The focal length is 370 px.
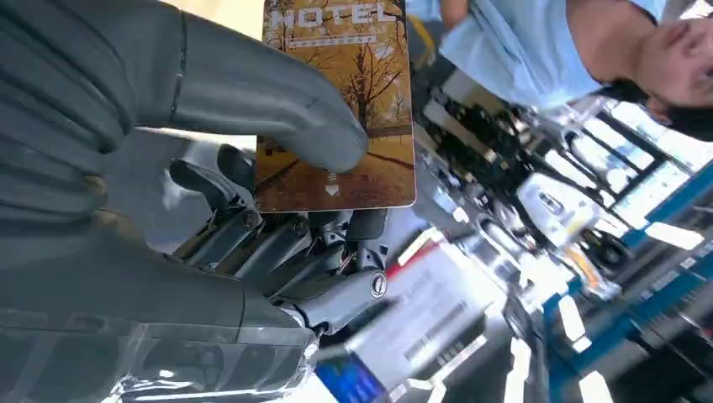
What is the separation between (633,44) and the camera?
0.704m

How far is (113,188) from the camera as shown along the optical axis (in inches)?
55.78

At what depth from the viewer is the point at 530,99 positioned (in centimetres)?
83.4

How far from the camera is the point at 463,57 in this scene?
846 millimetres

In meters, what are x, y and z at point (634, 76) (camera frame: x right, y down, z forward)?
(0.549, -0.253, 0.713)

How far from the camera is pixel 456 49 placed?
849 mm

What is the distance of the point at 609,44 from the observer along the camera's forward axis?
73.0cm

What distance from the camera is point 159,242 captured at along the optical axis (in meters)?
1.847

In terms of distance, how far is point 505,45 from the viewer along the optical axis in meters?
0.790

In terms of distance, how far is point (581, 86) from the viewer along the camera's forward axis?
0.791 m
